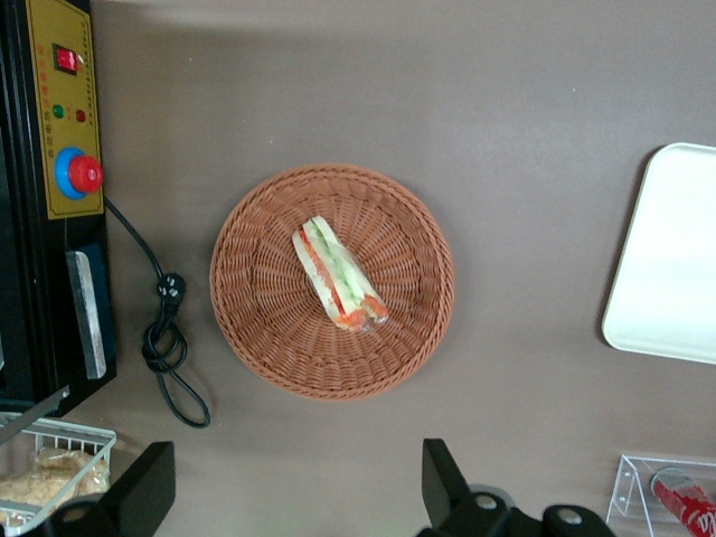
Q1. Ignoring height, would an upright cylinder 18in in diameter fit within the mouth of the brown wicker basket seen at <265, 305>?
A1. no

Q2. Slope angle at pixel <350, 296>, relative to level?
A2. 24°

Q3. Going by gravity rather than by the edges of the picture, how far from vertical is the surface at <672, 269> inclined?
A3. 90°

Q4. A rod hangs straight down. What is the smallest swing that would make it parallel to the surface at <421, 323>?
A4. 36°

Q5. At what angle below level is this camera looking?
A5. 80°

